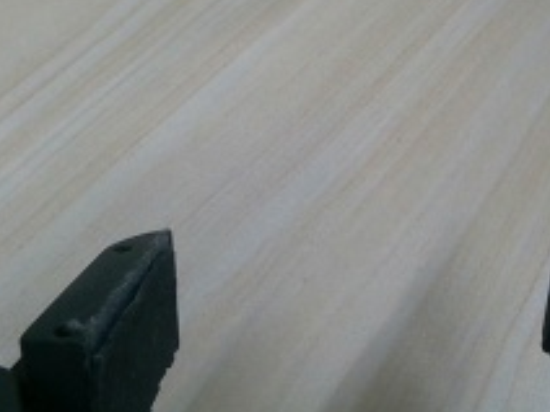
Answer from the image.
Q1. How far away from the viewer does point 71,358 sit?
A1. Around 2.5 inches.

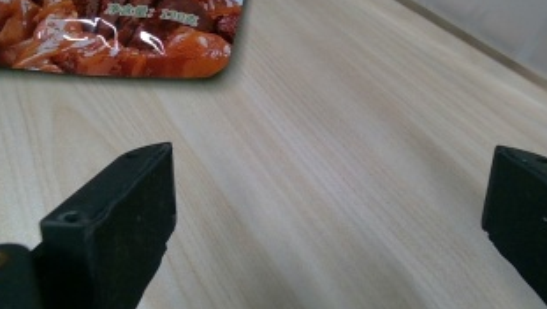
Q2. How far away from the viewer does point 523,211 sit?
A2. Around 3.0 inches.

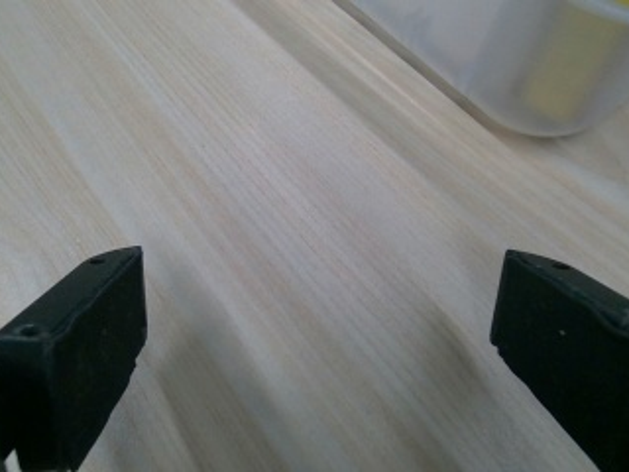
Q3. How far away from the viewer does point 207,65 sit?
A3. Around 5.8 inches.

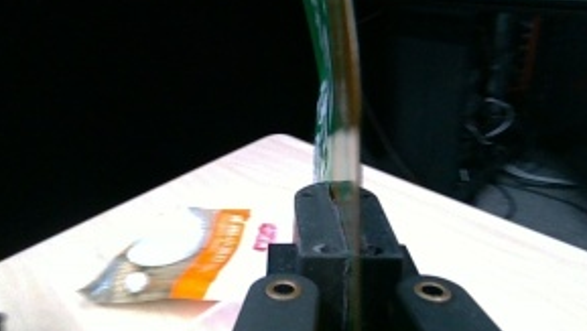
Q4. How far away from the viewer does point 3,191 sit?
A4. Around 38.8 inches.

